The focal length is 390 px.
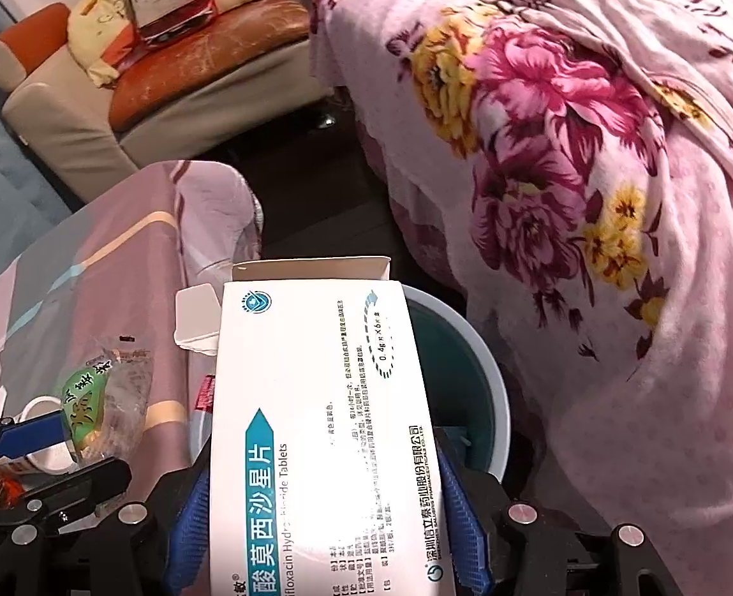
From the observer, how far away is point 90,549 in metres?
0.054

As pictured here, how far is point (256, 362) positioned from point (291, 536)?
0.158 feet

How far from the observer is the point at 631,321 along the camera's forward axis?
167 mm

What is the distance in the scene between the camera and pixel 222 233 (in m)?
0.489

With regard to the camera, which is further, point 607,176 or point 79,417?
point 607,176

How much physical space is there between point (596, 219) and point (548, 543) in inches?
6.81

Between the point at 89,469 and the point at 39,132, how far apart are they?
3.799 feet

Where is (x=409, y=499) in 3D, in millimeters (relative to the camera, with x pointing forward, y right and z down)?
(87, 11, 49)

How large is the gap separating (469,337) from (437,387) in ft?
0.368

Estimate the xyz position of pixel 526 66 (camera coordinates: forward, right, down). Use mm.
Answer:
(223, 114, -162)

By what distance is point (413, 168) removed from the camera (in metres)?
0.415

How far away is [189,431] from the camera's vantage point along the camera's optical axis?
0.238m

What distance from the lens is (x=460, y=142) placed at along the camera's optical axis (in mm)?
291

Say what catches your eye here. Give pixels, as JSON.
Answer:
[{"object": "flowery bed", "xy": [686, 248]}]

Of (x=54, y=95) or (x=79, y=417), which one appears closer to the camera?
(x=79, y=417)

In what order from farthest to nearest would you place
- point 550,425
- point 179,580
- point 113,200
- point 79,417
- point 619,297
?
point 113,200, point 550,425, point 619,297, point 79,417, point 179,580

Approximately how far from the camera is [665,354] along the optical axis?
143mm

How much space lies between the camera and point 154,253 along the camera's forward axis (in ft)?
1.025
